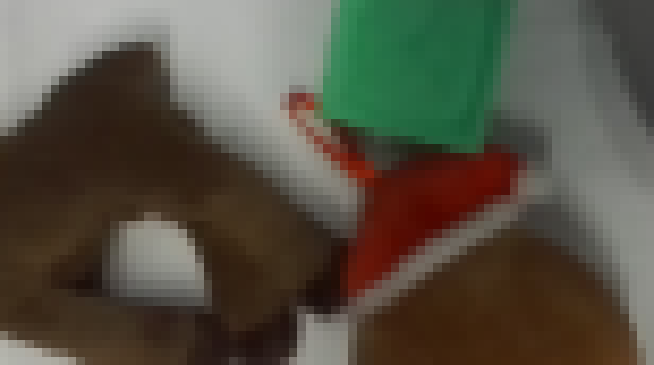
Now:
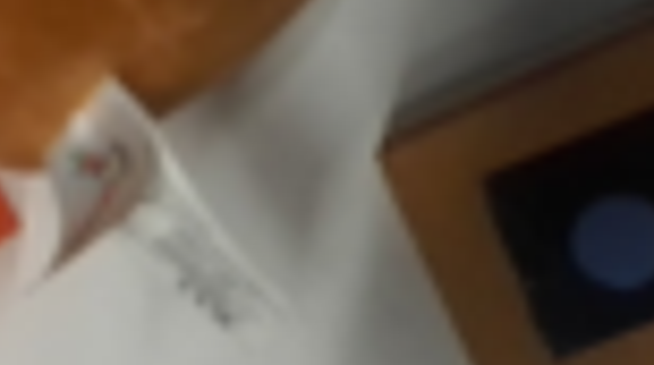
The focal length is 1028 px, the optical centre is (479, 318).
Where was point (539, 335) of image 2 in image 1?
out of view
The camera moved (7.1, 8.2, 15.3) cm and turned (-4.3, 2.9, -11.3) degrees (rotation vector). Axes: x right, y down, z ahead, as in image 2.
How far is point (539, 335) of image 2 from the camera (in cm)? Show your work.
Match in image 1: out of view, so can't triangulate
Estimated depth ~ 25.0 cm
